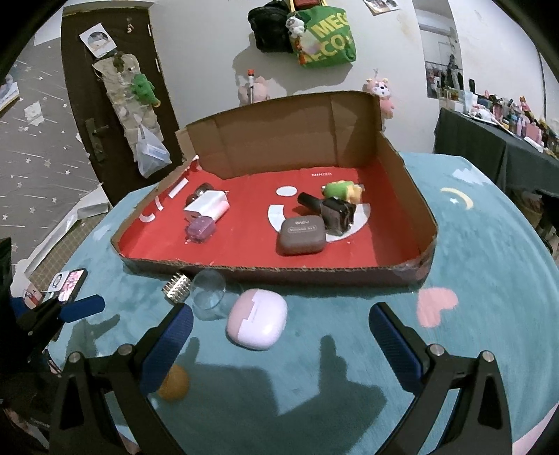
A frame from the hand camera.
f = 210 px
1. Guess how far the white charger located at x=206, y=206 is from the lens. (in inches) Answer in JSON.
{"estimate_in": 11.7}
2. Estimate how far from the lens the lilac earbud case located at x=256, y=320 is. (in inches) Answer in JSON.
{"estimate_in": 6.1}
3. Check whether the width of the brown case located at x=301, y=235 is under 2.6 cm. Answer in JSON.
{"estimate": false}
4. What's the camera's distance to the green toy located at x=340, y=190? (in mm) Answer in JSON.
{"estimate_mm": 245}
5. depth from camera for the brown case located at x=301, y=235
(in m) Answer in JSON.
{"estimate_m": 0.219}
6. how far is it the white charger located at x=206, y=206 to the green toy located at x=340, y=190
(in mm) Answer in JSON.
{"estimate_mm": 188}
